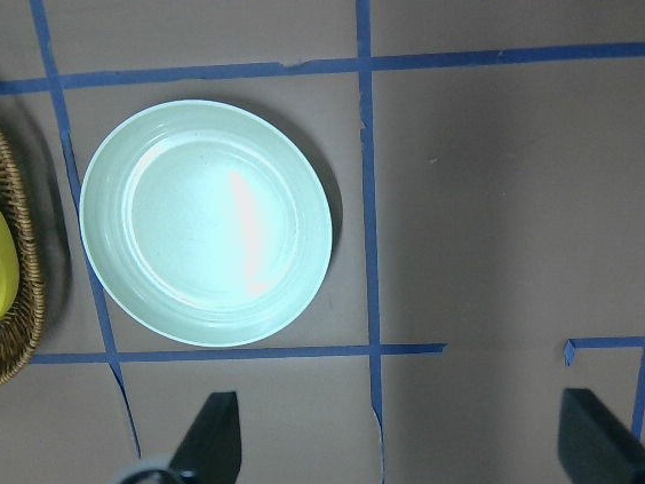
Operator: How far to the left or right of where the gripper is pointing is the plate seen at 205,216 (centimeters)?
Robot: left 14.4
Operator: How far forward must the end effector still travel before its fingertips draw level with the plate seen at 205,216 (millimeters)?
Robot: 283
